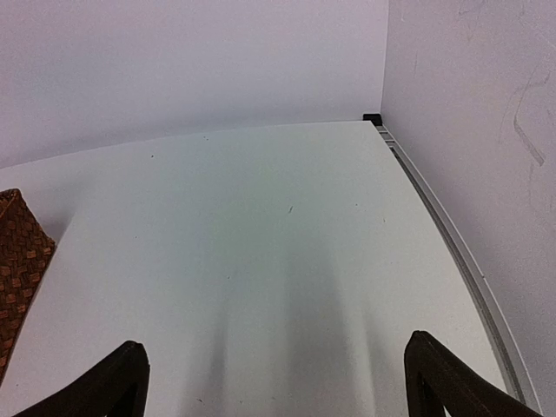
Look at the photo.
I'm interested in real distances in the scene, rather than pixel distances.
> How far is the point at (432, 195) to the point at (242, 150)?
23.8 centimeters
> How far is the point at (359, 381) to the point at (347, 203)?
17.3 centimeters
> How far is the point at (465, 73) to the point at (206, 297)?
30.4 centimeters
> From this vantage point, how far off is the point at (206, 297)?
21.7 centimeters
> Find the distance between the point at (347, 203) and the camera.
28.8 centimeters
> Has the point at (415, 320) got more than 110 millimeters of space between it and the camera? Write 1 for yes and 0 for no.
1
